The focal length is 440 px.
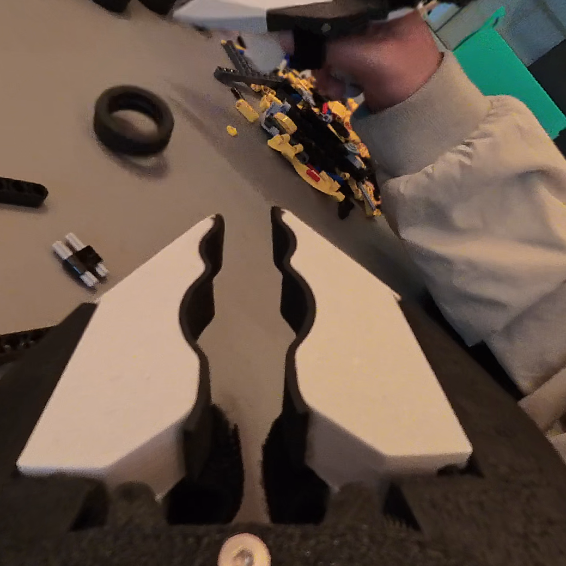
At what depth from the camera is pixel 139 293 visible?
0.095m

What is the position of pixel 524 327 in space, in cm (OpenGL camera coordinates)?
(19.5, -3.4, -37.4)

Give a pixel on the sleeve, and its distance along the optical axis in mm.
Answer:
(495,232), 344 mm

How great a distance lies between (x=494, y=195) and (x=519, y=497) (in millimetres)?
311

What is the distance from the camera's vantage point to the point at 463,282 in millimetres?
359

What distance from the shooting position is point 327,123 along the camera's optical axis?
0.430 metres

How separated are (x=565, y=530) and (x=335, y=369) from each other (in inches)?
1.46

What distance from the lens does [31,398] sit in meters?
0.072

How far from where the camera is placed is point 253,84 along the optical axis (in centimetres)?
42.6

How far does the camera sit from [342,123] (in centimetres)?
43.4

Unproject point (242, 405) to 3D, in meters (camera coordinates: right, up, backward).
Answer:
(-0.020, -0.057, -0.212)

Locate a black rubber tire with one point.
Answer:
(134, 120)

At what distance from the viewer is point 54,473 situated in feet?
0.205

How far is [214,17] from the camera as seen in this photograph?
265 millimetres

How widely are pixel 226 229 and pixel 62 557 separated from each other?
0.235 meters

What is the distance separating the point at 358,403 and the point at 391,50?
0.294 meters
